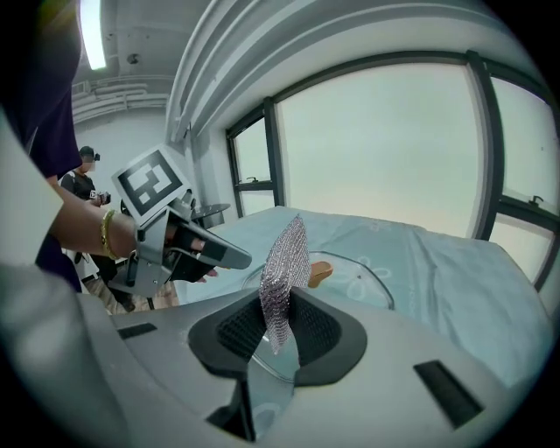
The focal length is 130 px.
Query: Now find how far point (185,207) is from point (395,277). Use cm. Digits only.
Result: 42.0
Query: What is the distance between the camera and point (245,151), in cm? Digits only.
Result: 164.4
Query: Is the chainmail scrubber at (286,258) less than 22 cm from the camera? True or false?
Result: True.
